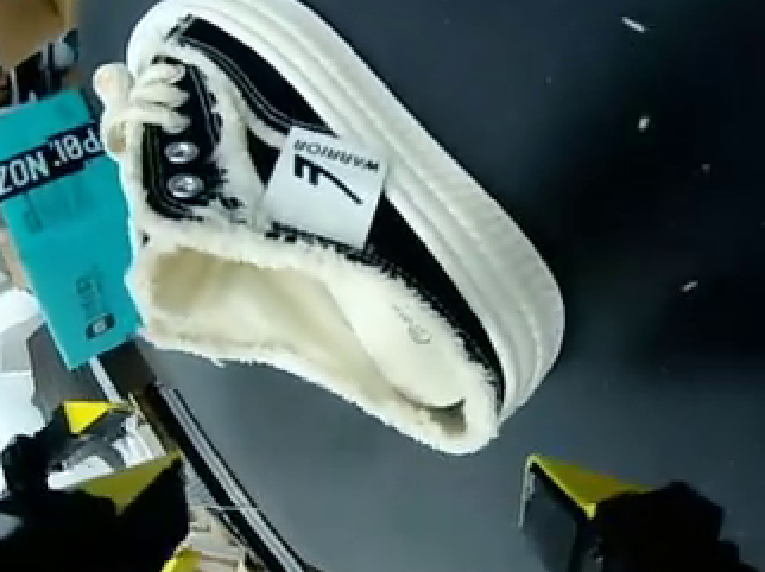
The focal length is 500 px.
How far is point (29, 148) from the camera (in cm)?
47.6
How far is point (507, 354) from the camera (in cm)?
15.5
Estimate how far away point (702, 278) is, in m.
0.122
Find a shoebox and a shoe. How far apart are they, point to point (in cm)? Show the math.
Shoebox: pixel (60, 200), depth ≈ 46.1 cm
Shoe: pixel (397, 290), depth ≈ 15.1 cm
Difference across the image ≈ 32.8 cm
Depth difference = 46.1 − 15.1 = 31.0 cm
Straight-line distance = √(difference across the image² + depth difference²) = √(32.8² + 31.0²) = 45.1 cm
